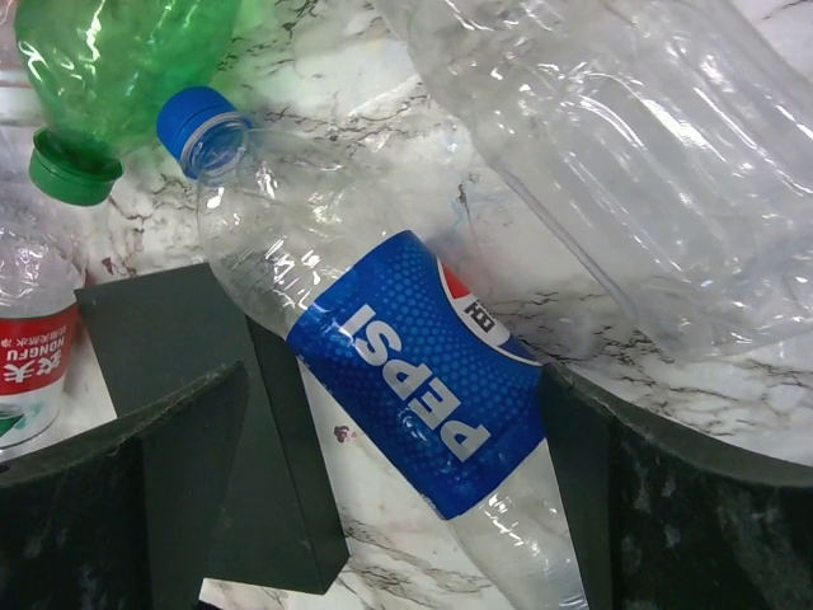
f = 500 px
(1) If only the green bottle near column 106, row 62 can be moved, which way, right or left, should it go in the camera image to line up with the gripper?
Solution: right
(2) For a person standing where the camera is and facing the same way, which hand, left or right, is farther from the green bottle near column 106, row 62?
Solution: right
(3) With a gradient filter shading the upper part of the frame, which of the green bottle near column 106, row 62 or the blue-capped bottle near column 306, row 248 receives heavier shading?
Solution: the green bottle
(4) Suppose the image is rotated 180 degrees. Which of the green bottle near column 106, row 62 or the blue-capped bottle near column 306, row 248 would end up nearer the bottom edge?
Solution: the green bottle
